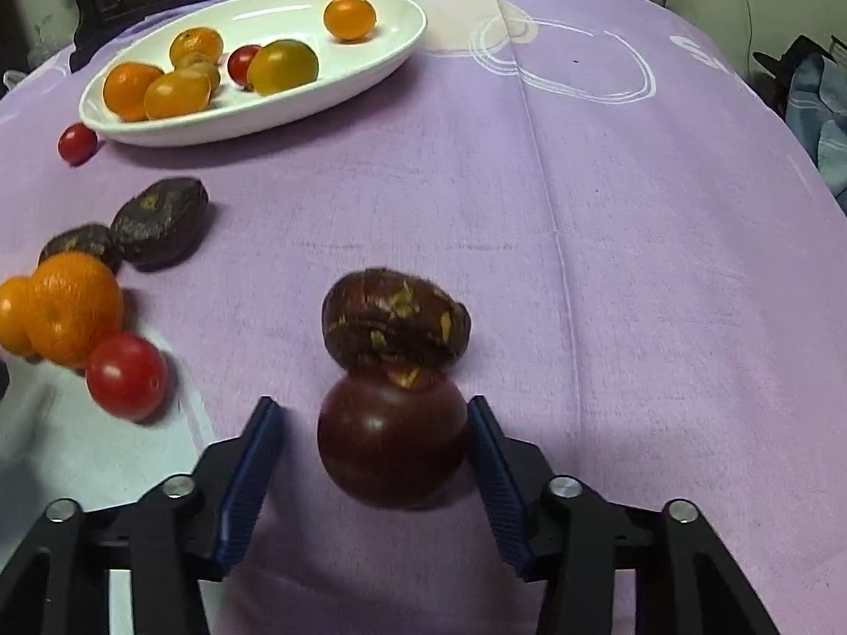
The estimated depth of the dark brown fruit at x=392, y=430 from the camera is 9.1 centimeters.
From the image, the width of the dark brown fruit at x=392, y=430 is estimated at 3.7 centimeters.
